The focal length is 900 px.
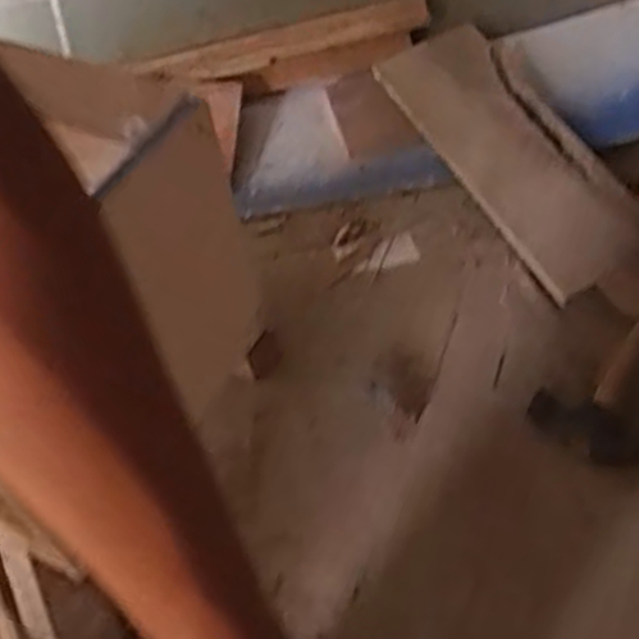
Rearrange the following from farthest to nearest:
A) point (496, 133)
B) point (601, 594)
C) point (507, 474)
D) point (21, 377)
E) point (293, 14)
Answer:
point (293, 14) → point (496, 133) → point (507, 474) → point (601, 594) → point (21, 377)

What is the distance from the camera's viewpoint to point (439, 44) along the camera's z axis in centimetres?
112.4

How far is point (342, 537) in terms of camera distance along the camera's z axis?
83.8 centimetres

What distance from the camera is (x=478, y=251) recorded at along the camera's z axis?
0.98 meters

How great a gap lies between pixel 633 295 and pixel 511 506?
260mm

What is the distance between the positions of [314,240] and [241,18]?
33.1cm

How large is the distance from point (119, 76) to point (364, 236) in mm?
419

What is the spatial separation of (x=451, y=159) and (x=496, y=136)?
0.202 ft

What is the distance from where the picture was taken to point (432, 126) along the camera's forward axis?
108.3cm

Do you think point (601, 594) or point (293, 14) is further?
point (293, 14)

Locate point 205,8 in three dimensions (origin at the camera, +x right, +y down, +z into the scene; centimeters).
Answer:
(-14.5, -40.0, 115.1)

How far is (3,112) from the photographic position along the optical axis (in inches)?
11.08

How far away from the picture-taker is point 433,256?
100.0 centimetres

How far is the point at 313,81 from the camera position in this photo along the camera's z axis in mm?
1137

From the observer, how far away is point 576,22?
120.4cm

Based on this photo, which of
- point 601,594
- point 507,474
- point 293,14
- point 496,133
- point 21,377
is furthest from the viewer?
point 293,14

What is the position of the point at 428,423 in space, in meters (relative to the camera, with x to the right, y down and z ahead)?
(0.109, 0.101, 0.889)

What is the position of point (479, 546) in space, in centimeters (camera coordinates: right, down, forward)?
(14.4, 20.0, 80.7)

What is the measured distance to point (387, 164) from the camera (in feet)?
3.59

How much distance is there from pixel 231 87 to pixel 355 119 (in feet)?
0.53

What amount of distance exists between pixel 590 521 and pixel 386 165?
0.50m

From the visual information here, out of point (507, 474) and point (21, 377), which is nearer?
point (21, 377)
